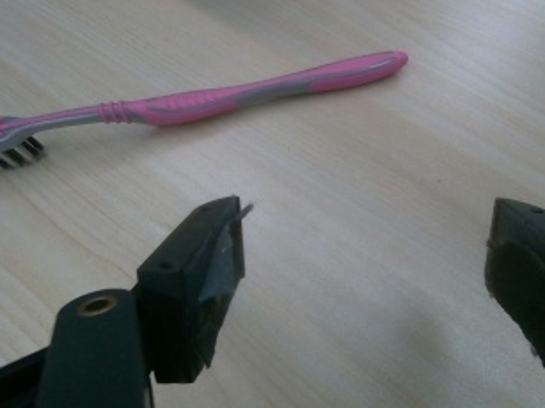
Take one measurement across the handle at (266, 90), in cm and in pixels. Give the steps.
Physical span ~ 12.7 cm
Edge pixels: (105, 120), (402, 65)
Span in the image = sqrt((402 - 105)**2 + (120 - 65)**2) = 302 px
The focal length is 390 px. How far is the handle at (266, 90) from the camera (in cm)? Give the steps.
Distance = focal length * physical span / span in the image = 390 * 12.7 / 302 = 16.4 cm
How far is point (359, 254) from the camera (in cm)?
14.2
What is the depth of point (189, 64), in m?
0.181
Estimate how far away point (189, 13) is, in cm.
19.7
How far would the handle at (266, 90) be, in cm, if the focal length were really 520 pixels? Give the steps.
Distance = focal length * physical span / span in the image = 520 * 12.7 / 302 = 21.9 cm
